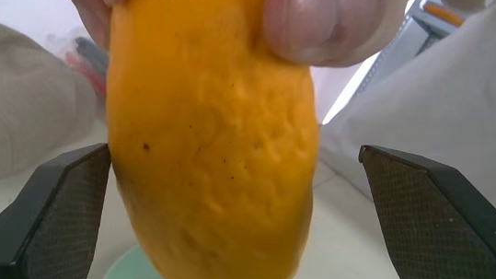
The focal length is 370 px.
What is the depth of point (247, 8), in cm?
7.0
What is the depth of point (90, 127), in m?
0.459
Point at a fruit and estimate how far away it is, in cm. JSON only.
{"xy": [213, 119], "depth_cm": 7.2}
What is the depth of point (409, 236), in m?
0.081
